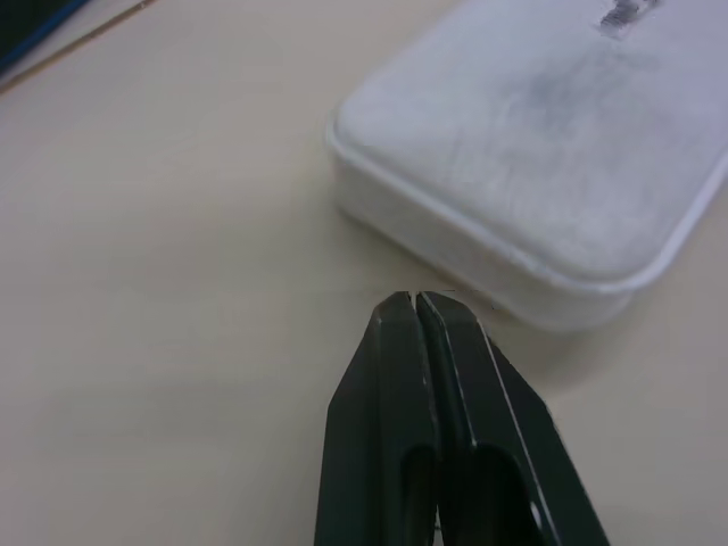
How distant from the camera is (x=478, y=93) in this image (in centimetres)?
10.8

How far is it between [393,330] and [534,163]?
53 millimetres

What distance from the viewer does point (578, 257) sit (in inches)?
3.42

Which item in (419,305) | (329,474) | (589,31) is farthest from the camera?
(589,31)

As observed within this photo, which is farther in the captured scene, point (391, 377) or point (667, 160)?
point (667, 160)

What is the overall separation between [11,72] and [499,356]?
233 mm

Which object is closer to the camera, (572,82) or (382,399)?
(382,399)

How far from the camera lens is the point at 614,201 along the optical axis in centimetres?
9.3

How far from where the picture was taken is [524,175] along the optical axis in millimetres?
96

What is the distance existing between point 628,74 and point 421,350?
0.093 meters

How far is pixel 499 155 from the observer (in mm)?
99

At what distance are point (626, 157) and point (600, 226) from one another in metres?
0.021

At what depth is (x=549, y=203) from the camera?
0.092 m

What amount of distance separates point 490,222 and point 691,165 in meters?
0.048

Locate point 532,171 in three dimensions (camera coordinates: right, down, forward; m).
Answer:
(0.036, -0.022, 0.096)

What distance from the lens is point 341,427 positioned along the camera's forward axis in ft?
0.198

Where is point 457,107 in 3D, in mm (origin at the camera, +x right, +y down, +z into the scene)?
(22, -40, 106)

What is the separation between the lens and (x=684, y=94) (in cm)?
10.7

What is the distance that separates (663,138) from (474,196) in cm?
4.8

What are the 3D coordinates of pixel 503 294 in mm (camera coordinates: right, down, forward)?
(33, 4, 105)

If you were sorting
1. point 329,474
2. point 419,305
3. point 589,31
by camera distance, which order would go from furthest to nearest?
point 589,31
point 419,305
point 329,474

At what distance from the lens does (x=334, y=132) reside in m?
0.109

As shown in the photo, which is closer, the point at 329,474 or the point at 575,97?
the point at 329,474
